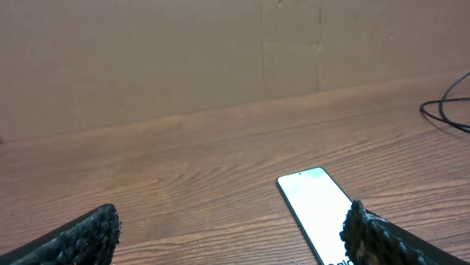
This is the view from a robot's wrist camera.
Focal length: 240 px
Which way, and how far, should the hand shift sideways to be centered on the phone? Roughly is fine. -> right: 107 mm
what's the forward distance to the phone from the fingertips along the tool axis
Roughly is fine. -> 164 mm
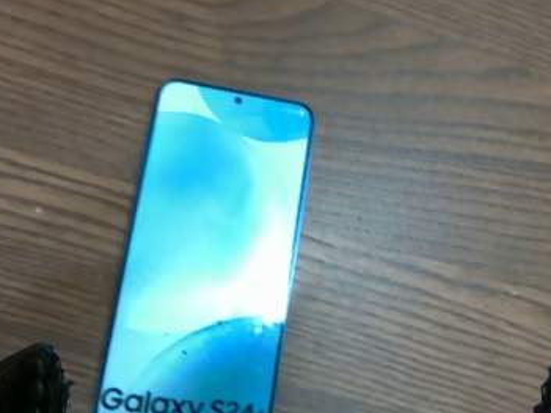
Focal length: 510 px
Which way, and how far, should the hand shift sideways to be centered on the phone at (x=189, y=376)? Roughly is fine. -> left: 53 mm
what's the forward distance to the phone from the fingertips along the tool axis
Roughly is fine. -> 92 mm
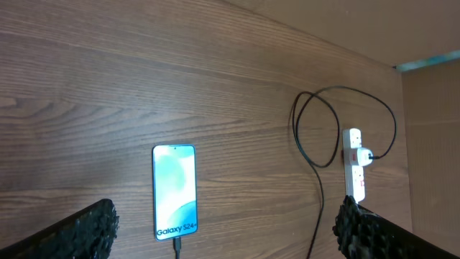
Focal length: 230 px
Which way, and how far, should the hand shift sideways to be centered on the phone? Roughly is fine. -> left: 97 mm
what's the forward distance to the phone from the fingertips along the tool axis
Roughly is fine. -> 262 mm
